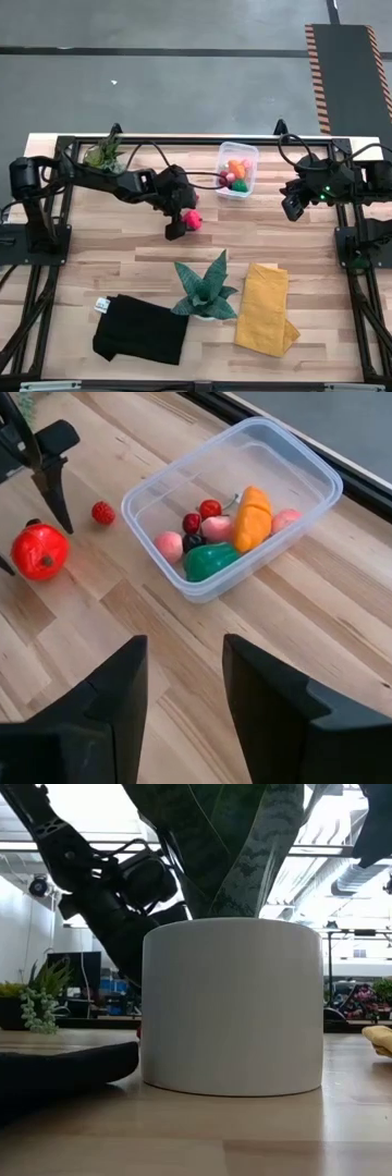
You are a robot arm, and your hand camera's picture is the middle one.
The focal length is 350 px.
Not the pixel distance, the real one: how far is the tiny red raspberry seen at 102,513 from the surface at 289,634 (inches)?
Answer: 9.4 in
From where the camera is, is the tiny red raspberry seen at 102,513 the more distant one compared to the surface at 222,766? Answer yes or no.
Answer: yes
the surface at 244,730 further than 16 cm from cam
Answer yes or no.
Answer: no
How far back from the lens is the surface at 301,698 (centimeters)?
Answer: Roughly 6.8 cm.
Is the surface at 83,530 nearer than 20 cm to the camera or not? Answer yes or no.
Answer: no
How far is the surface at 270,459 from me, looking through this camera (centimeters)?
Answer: Maybe 37.3 cm.
